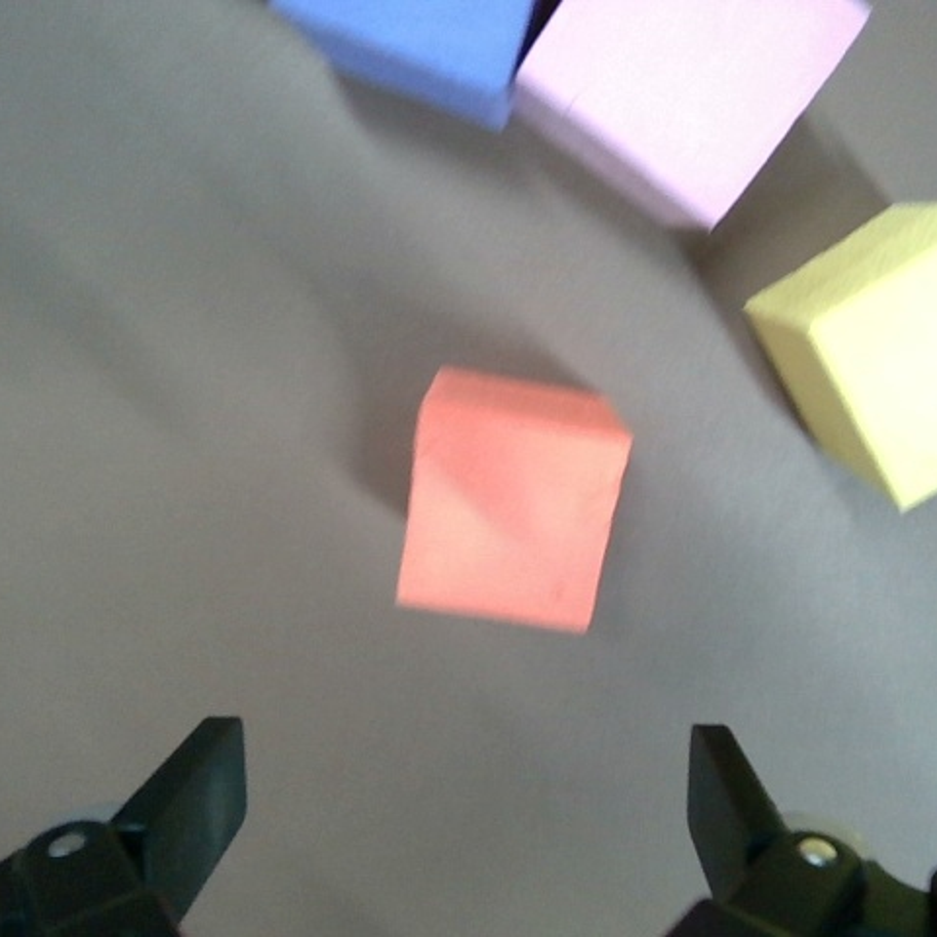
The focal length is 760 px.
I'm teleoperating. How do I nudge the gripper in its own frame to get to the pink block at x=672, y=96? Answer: 4.9cm to the right / 15.4cm up / 3.6cm forward
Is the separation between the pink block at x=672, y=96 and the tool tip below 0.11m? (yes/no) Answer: no
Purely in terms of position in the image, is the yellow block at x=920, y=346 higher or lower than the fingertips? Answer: higher
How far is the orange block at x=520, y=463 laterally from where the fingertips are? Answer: 1.2cm to the right
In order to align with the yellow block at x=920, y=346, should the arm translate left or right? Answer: right
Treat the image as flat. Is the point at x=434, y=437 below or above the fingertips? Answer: above
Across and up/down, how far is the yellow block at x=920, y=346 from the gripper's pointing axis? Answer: 12.2cm to the right / 9.4cm up
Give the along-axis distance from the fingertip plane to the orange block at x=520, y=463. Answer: 5.7cm
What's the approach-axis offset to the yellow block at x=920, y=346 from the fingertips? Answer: 5.1cm
